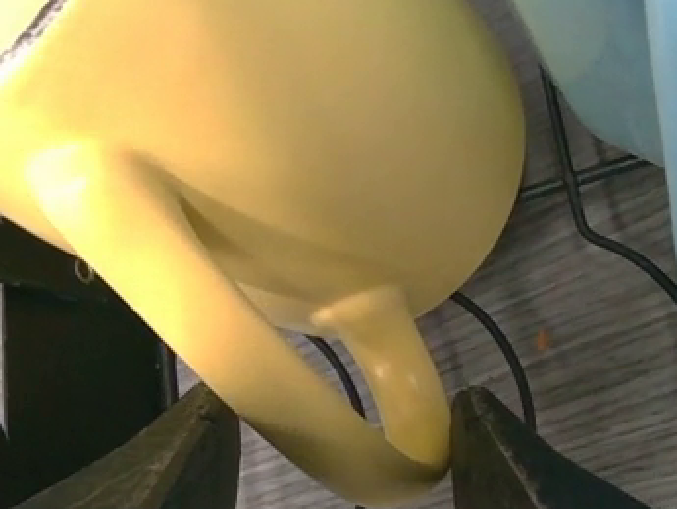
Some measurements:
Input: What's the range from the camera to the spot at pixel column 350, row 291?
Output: 13.4 cm
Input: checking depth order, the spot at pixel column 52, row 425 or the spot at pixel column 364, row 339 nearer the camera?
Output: the spot at pixel column 364, row 339
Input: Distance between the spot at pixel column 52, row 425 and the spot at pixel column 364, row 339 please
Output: 7.0 cm
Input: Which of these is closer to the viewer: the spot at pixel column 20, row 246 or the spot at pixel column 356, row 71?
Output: the spot at pixel column 356, row 71
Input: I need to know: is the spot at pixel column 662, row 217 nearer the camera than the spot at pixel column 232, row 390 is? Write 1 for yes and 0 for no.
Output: 0
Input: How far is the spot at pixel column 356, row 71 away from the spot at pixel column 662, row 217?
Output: 9.5 cm
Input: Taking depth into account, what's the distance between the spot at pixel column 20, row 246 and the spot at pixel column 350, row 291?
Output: 7.3 cm
